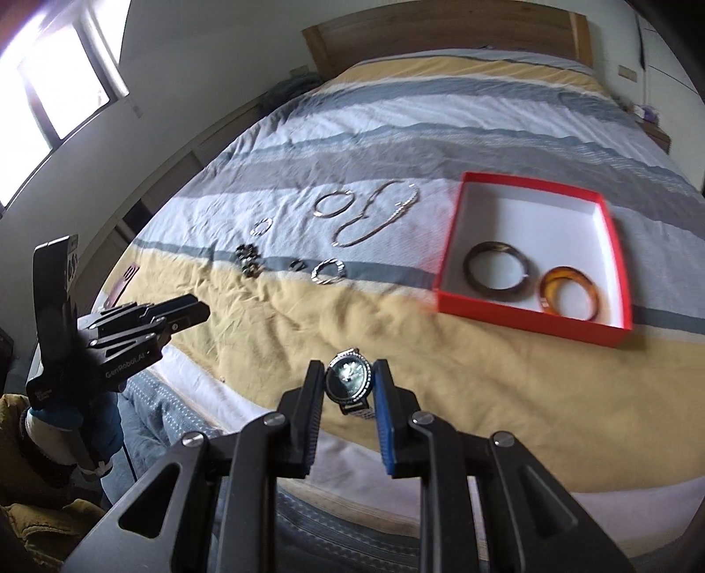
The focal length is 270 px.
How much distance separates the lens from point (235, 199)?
568mm

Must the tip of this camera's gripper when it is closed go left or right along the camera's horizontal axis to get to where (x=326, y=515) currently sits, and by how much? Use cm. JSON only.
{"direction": "left", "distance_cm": 1.9}

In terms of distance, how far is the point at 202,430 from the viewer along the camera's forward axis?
230mm

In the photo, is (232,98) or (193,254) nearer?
(193,254)

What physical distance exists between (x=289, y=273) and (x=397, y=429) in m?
0.31

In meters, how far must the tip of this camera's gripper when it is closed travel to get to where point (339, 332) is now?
0.14

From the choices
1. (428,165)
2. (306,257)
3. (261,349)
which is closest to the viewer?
(261,349)

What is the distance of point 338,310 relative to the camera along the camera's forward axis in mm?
291

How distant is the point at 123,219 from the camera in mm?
1012

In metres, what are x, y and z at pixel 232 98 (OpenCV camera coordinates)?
(-0.809, -1.378, 1.386)

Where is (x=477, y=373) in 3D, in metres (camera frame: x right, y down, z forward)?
(0.111, 0.067, 0.207)

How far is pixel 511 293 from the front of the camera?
9.55 inches

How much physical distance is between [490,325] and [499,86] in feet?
3.39

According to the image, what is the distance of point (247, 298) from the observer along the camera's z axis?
0.35 m

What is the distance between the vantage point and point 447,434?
65 millimetres

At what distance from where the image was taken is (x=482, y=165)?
373 millimetres

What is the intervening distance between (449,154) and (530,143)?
7.60 inches

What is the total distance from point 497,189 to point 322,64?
1.88 meters

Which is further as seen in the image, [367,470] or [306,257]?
[306,257]

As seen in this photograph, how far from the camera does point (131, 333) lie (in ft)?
0.47

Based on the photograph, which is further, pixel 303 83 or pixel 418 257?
pixel 303 83

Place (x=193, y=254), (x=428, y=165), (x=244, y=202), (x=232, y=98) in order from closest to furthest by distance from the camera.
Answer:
1. (x=428, y=165)
2. (x=193, y=254)
3. (x=244, y=202)
4. (x=232, y=98)

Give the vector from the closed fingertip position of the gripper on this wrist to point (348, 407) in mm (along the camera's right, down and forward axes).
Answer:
(-1, 15, -10)

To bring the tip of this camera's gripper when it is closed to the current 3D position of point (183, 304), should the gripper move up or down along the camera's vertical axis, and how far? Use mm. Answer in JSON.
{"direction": "up", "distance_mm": 29}

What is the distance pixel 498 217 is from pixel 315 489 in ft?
1.20

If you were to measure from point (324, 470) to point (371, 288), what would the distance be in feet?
0.63

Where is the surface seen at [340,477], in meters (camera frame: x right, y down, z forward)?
(-0.007, 0.152, 0.191)
